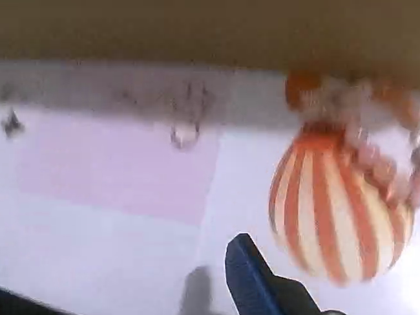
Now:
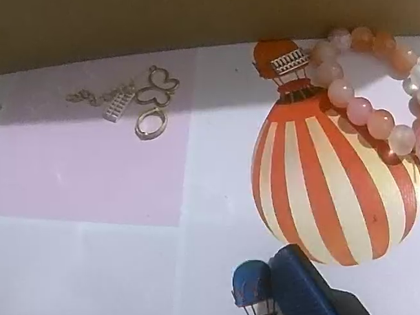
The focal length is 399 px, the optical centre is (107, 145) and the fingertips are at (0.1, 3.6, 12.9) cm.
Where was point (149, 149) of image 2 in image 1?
[181, 156]
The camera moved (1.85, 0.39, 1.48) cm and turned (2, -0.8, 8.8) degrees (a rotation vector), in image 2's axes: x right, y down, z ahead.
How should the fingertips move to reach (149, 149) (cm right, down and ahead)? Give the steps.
Match in image 1: (181, 156)
Lens distortion: small
Without the rotation = (181, 156) rotated by (-2, 0.8, -8.8) degrees = (189, 158)
Disparity in x = 189 − 149 = 40 px
Pixels from centre = 189 − 107 = 82 px
Depth = (focal length × move right − pixels from centre × move ahead) / disparity = (399 × 1.85 − 82 × 1.48) / 40 = (738.15 − 121.36) / 40 = 616.79 / 40 = 15.4 cm
Right of the camera = (x − centre x) × depth / focal length = (149 − 107) × 15.4 / 399 = 1.6 cm
Down from the camera = (y − centre y) × depth / focal length = (149 − 145) × 15.4 / 399 = 0.2 cm
Offset = (right, down, depth) − fingertips = (1.6, 0.2, 15.4) − (0.1, 3.6, 12.9) = (1.5, -3.4, 2.5) cm
Between the fingers? no
